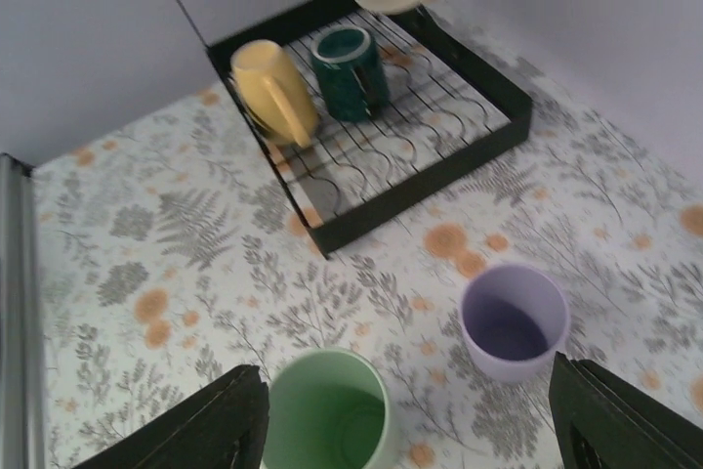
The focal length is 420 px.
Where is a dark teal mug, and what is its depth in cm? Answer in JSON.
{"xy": [345, 58], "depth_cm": 47.7}
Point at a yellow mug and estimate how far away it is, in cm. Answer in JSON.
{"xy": [270, 82], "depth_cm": 47.0}
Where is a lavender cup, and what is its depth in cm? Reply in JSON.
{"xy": [515, 317], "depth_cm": 37.9}
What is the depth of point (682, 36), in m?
0.383
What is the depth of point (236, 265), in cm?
48.6
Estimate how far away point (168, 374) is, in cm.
42.7
